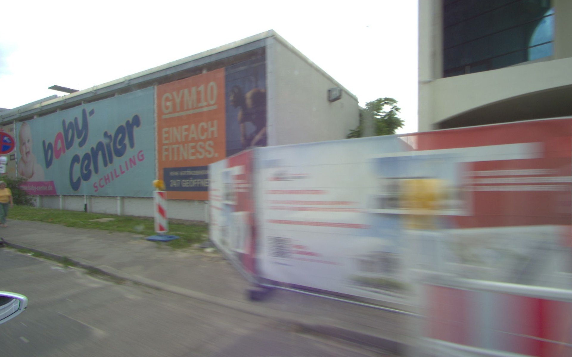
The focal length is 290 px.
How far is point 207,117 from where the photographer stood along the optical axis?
14.3 m

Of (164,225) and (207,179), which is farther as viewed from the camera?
(207,179)

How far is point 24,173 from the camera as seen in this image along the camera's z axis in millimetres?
25177

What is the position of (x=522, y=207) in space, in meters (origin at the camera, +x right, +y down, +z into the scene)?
(2.04, 0.19, 2.53)

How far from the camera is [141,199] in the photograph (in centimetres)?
1745

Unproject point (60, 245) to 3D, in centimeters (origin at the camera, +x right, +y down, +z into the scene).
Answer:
(-544, 142, 705)

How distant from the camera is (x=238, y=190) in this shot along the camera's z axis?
477cm

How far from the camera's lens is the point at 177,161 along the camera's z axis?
15.3 metres

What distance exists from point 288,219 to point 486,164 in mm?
2198

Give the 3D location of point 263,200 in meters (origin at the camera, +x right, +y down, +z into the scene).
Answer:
(-0.31, 0.21, 3.95)

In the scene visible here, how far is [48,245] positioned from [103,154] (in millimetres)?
13635

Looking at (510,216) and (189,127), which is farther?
(189,127)

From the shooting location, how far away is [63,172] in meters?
21.5

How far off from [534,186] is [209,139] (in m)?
13.3

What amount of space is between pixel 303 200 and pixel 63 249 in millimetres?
6223

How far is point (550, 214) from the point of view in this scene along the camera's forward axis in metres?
2.44

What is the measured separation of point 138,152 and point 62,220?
673 cm

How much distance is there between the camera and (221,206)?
19.4 feet

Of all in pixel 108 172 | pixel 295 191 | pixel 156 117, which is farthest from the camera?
pixel 108 172

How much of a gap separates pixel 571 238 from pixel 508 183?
593mm

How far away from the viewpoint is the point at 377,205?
3.16m

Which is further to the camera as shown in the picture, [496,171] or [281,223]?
[281,223]

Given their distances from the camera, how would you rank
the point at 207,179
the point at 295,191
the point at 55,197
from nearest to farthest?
the point at 295,191 → the point at 207,179 → the point at 55,197
